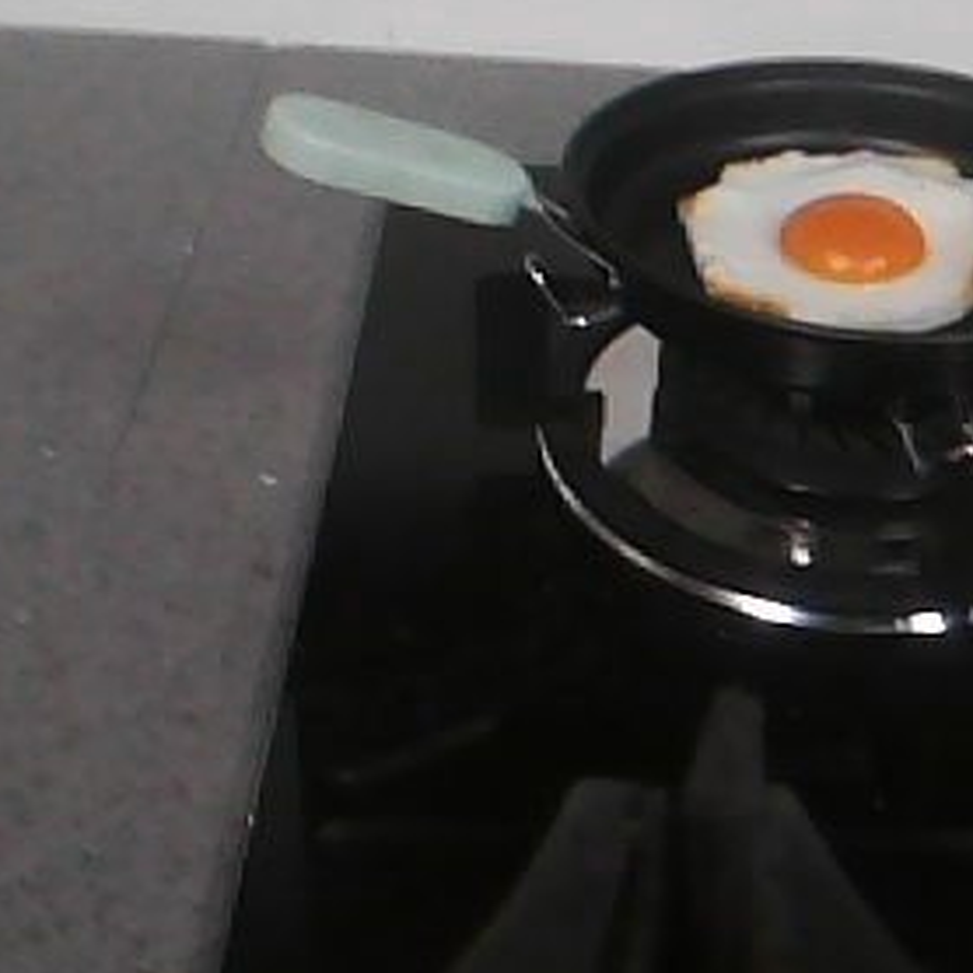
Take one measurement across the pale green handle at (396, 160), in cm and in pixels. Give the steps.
Real span ~ 6.7 cm
Edges: (264, 126), (539, 197)
Span in pixels = sqrt((539 - 264)**2 + (197 - 126)**2) = 284 px
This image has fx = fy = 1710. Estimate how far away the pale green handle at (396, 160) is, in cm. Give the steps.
Distance = focal length * real span / span in pixels = 1710 * 6.7 / 284 = 40.3 cm
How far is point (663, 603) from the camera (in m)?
0.45
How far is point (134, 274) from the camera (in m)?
0.57
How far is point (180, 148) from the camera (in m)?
0.64
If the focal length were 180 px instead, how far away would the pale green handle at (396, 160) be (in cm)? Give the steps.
Distance = focal length * real span / span in pixels = 180 * 6.7 / 284 = 4.2 cm
